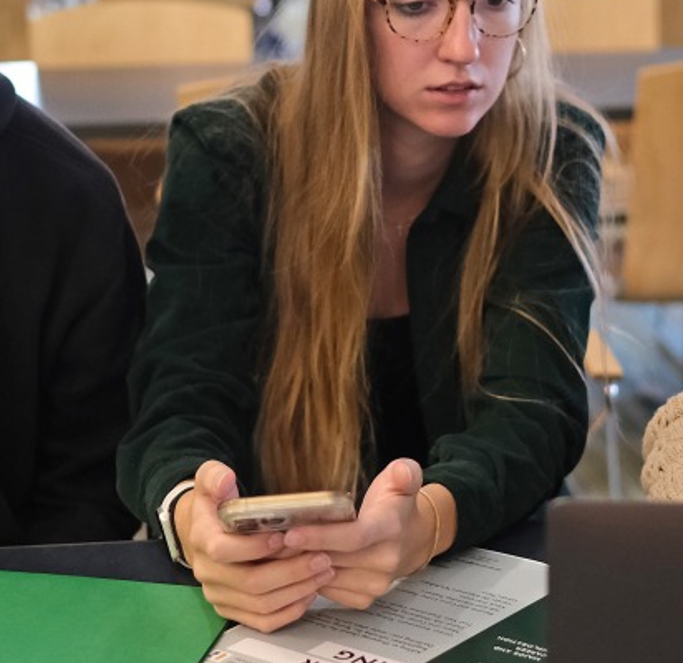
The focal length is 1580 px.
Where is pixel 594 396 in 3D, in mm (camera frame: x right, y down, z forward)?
(585, 152, 3648)

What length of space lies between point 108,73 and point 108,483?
1.68m

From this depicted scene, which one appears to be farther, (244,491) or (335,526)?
(244,491)

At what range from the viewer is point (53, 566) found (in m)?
1.30

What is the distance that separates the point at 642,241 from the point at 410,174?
133 cm

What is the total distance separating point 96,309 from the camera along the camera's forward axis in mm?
1732

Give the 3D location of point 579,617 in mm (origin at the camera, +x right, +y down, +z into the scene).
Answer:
(122, 146, 813)

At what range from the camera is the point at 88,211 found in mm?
1720

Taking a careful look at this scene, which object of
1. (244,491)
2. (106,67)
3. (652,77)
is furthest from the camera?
(106,67)

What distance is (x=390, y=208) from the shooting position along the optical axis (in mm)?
1751

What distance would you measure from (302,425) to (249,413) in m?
0.06

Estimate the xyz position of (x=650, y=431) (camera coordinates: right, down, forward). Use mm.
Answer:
(293, 95, 1492)

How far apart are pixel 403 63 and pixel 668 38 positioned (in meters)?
4.14

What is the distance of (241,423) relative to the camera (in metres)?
1.62

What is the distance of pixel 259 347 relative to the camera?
1.67 m

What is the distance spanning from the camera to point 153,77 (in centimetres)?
325

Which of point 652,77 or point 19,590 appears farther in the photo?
point 652,77

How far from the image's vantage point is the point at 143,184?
9.72ft

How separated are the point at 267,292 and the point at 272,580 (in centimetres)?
55

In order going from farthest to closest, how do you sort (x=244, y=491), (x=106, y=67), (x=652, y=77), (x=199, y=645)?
(x=106, y=67), (x=652, y=77), (x=244, y=491), (x=199, y=645)

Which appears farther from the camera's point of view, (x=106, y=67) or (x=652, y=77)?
(x=106, y=67)

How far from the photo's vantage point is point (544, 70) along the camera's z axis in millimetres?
1702

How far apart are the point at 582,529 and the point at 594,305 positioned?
109 centimetres
